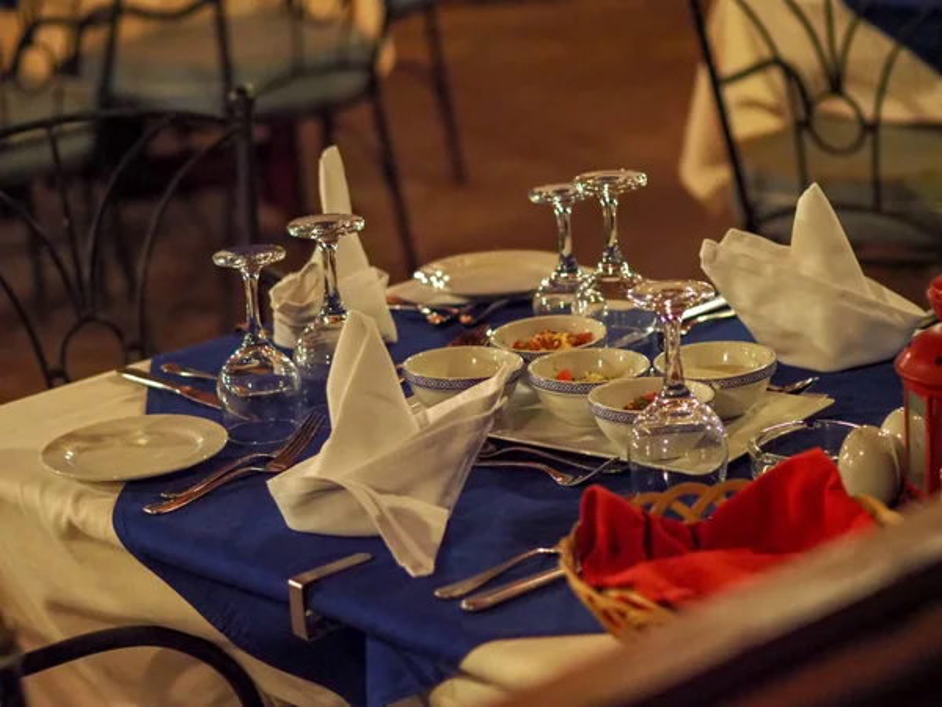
**Question:** Estimate depth: the white dinner plate seen at <134, 448>.
[a] 104 cm
[b] 199 cm
**Answer:** [b] 199 cm

**Question:** longest dimension the upside-down wine glass seen at <675, 409>
[a] 10 cm
[b] 16 cm
**Answer:** [b] 16 cm

**Question:** How long is the white dinner plate seen at <134, 448> please?
[a] 17 cm
[b] 4 cm
[c] 8 cm
**Answer:** [a] 17 cm

**Question:** What's the range from the camera to the red cloth napkin seen at <721, 538>?
[a] 46 cm
[b] 25 cm
[c] 157 cm
[d] 85 cm
**Answer:** [c] 157 cm

